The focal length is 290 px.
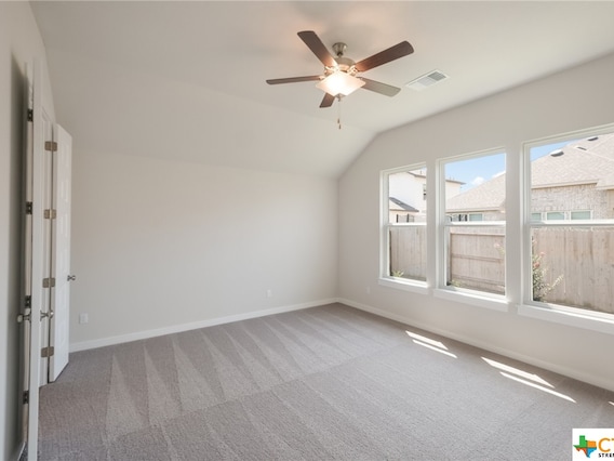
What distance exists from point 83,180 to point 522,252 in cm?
524

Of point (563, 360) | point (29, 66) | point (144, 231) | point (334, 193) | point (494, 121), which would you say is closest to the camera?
point (29, 66)

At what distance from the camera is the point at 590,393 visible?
251cm

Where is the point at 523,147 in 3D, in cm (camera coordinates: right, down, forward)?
(244, -93, 317)

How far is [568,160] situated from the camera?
2.90m

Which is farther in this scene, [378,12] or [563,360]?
[563,360]

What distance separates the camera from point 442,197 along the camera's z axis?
13.3 feet

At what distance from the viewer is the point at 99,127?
358cm

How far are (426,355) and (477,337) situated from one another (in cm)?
76

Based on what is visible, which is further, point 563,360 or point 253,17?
point 563,360

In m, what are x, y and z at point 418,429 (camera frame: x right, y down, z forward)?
(0.84, 1.48, 2.14)

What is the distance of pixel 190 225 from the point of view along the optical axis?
4383 mm

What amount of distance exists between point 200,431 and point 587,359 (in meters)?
3.51

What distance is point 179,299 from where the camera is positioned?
4.30m

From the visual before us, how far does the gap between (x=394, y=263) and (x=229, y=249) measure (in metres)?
2.73

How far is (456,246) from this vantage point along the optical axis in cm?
396

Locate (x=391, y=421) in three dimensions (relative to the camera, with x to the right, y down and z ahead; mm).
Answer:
(662, 1476, 2237)

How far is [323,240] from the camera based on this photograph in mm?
5673

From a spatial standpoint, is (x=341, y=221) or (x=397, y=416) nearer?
(x=397, y=416)

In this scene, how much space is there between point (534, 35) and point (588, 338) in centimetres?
278

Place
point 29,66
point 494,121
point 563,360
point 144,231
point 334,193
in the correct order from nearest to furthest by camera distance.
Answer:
point 29,66 → point 563,360 → point 494,121 → point 144,231 → point 334,193

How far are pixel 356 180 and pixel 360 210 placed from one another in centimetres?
58

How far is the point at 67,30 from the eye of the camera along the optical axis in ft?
8.07
